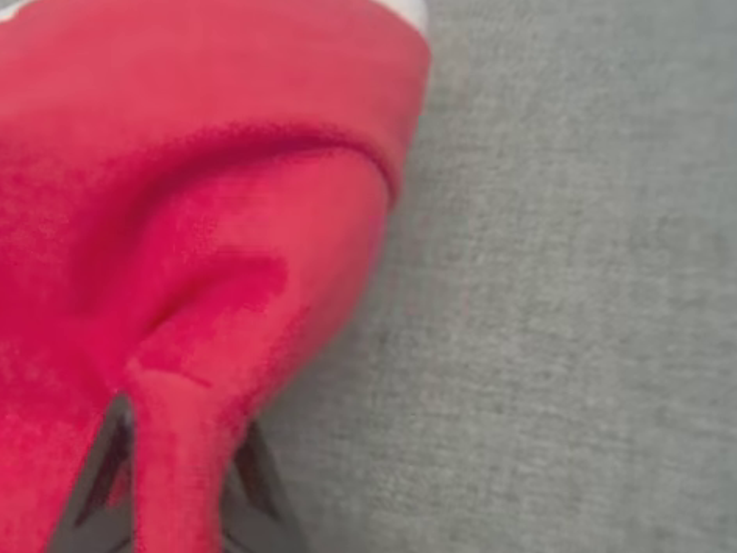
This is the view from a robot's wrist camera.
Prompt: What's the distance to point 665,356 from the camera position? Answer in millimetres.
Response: 110 mm

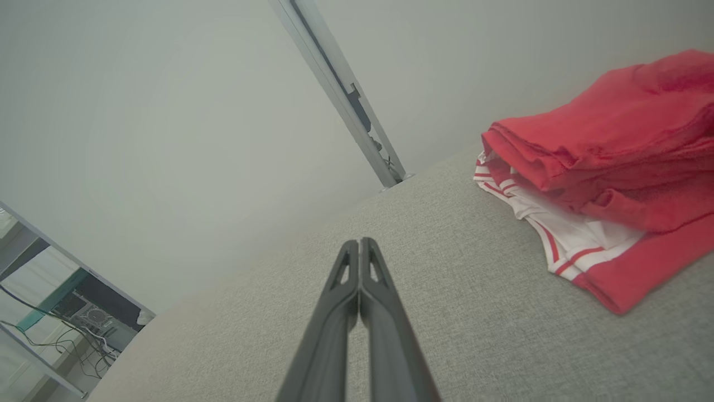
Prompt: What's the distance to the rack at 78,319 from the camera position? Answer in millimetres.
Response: 1204 mm

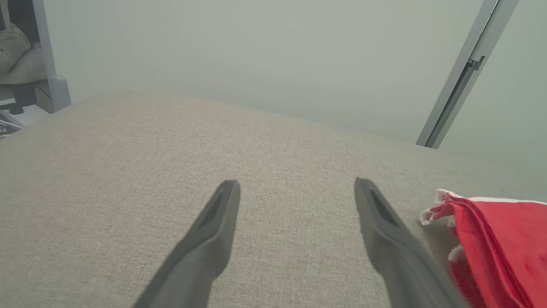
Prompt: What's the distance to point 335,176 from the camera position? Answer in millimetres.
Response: 323 mm

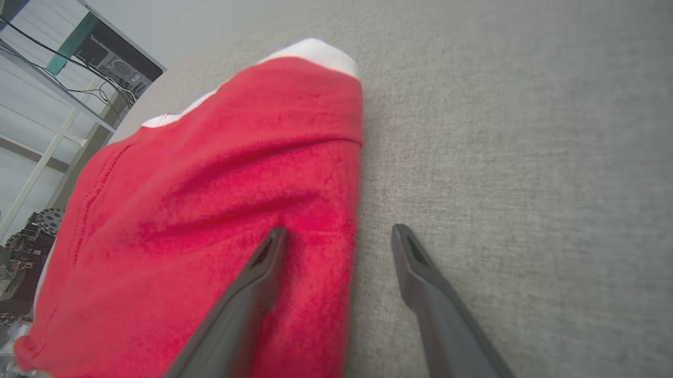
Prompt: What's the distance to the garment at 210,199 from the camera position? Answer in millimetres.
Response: 102 mm

